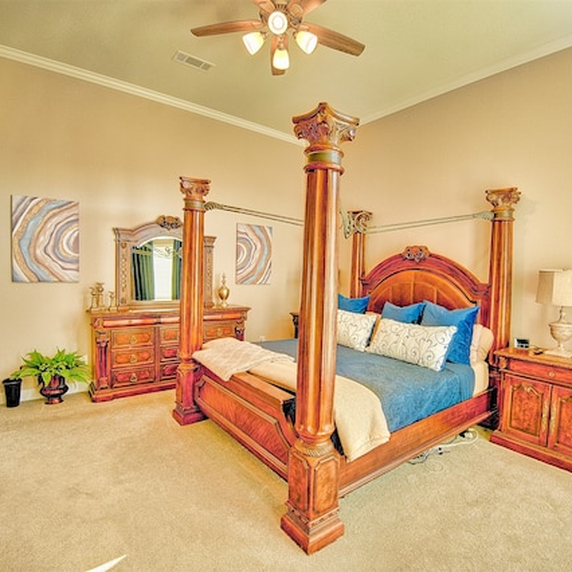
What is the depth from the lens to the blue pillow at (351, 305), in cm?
436.3
